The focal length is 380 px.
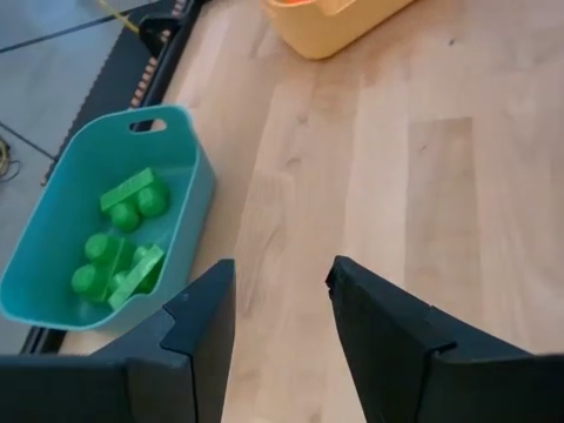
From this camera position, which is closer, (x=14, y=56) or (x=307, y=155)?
(x=307, y=155)

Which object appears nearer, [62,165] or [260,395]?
[260,395]

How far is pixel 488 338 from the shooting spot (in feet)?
0.212

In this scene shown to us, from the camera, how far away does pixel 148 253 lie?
31.5 cm

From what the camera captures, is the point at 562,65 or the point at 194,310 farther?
the point at 562,65

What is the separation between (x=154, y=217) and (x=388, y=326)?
13.09 inches

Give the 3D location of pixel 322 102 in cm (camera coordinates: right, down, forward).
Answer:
(3.9, -10.8, 38.5)

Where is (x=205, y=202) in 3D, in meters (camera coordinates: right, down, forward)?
(-0.071, -0.008, 0.346)

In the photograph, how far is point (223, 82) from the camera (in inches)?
17.98

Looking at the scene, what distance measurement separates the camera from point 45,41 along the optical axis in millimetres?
2897

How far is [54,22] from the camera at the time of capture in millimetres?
3025

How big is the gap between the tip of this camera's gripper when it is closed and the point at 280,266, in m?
0.200

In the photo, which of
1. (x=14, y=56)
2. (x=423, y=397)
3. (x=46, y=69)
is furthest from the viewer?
(x=14, y=56)

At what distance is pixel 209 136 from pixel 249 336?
226 mm

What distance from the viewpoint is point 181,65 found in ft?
1.665

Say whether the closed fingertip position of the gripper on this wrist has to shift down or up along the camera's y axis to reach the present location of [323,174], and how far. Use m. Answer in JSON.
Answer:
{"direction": "up", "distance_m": 0.053}

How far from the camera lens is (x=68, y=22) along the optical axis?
2.923m

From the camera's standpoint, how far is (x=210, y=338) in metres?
0.072

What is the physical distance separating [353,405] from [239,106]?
31.6 cm

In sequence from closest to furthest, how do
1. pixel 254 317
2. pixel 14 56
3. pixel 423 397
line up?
pixel 423 397, pixel 254 317, pixel 14 56

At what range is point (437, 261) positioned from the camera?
10.72 inches

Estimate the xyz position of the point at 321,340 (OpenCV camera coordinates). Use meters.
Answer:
(0.027, 0.090, 0.269)

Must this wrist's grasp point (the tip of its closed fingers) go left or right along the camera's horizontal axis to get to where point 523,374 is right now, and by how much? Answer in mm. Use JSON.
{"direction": "right", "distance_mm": 25}

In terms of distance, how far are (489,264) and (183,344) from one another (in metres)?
0.251

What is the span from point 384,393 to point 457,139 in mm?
284

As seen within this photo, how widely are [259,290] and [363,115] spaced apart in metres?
0.187

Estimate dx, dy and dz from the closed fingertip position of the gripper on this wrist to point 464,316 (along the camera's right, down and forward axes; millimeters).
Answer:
(114, 46, 139)
